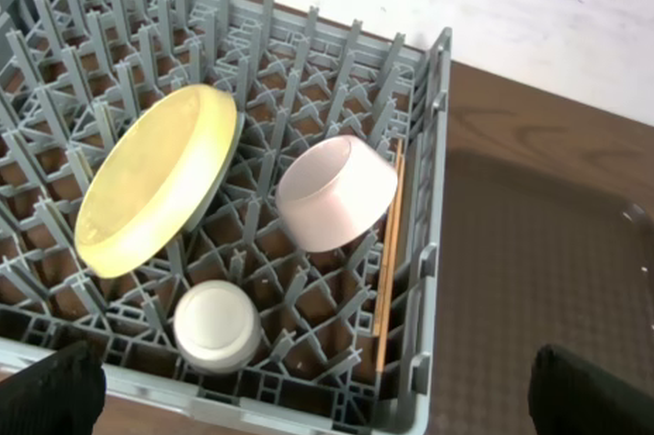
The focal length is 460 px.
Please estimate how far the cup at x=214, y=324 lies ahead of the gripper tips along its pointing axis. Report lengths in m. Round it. 0.19
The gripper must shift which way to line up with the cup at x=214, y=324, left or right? left
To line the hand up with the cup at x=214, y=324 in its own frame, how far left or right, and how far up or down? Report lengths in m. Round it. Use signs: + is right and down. -0.07, 0.15
